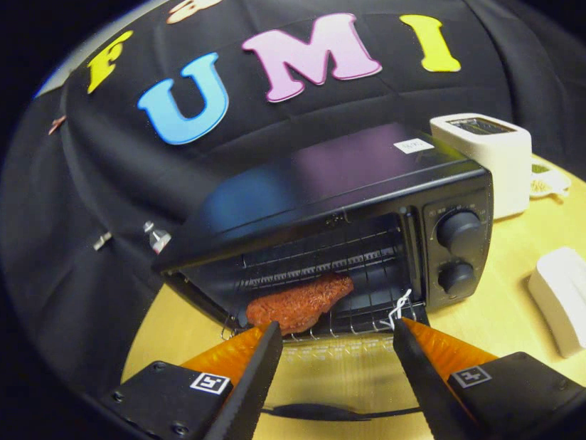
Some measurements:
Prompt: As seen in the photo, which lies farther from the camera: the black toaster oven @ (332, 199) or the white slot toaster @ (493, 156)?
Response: The white slot toaster is further away.

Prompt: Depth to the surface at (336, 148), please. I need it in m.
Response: Depth: 0.272 m.

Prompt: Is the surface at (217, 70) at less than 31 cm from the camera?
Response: No.

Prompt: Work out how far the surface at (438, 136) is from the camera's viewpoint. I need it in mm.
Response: Looks like 343 mm.

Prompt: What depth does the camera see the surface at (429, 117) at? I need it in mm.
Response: Its depth is about 598 mm.

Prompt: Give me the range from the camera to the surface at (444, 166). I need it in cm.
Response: 13.3 cm, roughly.

